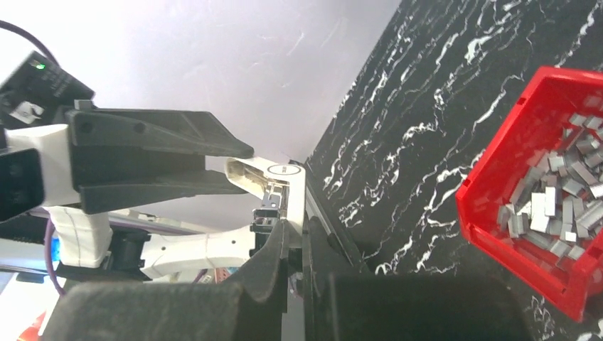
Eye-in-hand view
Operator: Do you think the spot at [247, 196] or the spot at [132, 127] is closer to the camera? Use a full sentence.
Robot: In the comparison between the spot at [247, 196] and the spot at [132, 127], the closer to the camera is the spot at [132, 127].
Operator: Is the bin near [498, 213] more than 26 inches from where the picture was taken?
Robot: No.
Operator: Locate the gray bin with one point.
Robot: I can't find the gray bin in this picture.
